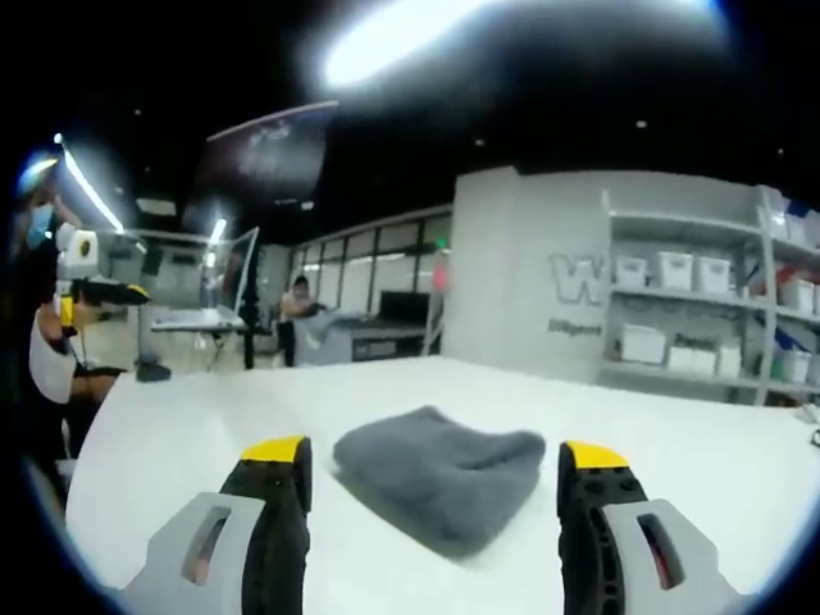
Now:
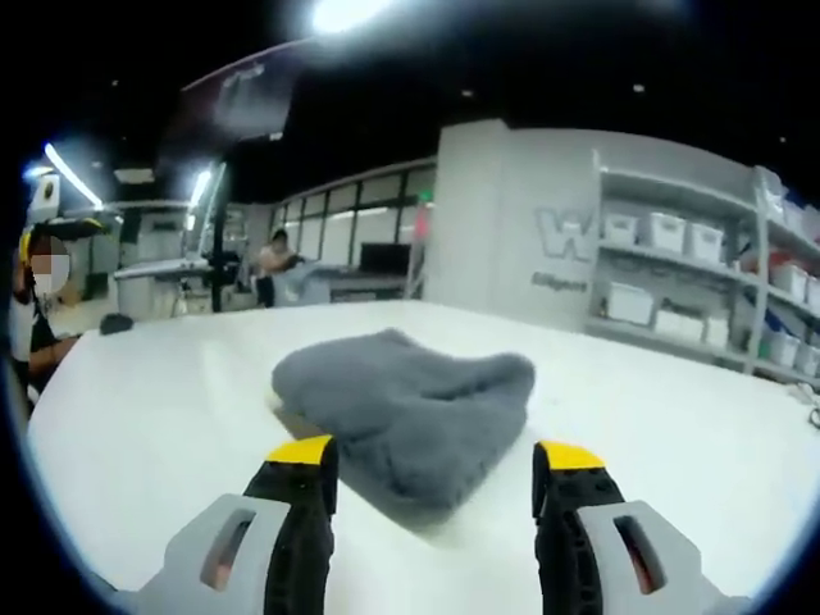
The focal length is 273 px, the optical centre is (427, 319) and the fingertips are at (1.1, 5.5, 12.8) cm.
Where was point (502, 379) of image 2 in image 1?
[520, 452]
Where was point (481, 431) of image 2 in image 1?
[503, 493]
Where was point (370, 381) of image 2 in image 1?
[416, 456]
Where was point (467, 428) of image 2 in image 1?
[493, 492]
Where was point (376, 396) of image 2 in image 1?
[420, 467]
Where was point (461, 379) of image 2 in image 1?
[487, 453]
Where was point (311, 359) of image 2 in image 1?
[365, 438]
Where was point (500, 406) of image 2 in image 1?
[518, 474]
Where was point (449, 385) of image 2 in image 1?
[477, 457]
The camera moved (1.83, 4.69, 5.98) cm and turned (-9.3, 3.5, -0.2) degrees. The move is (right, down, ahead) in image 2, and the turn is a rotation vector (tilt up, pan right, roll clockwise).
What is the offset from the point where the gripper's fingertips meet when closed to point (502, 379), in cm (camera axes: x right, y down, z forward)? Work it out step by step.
Match in image 1: (520, 452)
Lens distortion: too large to triangulate
Depth by eye ≈ 21.2 cm
Right of the camera ≈ 6.1 cm
Down from the camera ≈ 4.9 cm
Offset = (right, down, depth) - fingertips = (6.1, 4.9, 21.2) - (1.1, 5.5, 12.8) = (5.0, -0.6, 8.4) cm
Is that point where the fingertips would close? no
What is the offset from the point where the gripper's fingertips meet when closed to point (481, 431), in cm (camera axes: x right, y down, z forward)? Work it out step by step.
Match in image 1: (503, 493)
Lens distortion: too large to triangulate
Depth by eye ≈ 16.3 cm
Right of the camera ≈ 3.5 cm
Down from the camera ≈ 7.2 cm
Offset = (right, down, depth) - fingertips = (3.5, 7.2, 16.3) - (1.1, 5.5, 12.8) = (2.4, 1.7, 3.5) cm
Is that point where the fingertips would close? no
